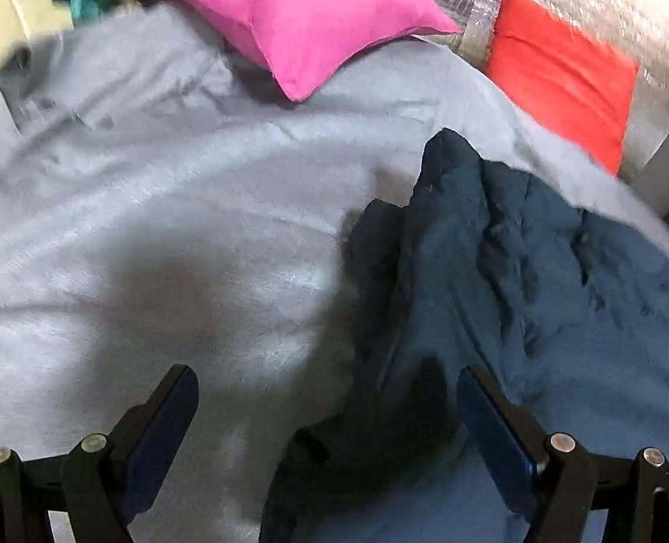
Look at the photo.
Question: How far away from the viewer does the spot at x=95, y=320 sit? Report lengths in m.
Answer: 0.173

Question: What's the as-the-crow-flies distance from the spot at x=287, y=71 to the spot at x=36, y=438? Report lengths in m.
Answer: 0.356

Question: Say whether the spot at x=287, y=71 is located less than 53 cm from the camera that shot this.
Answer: Yes.

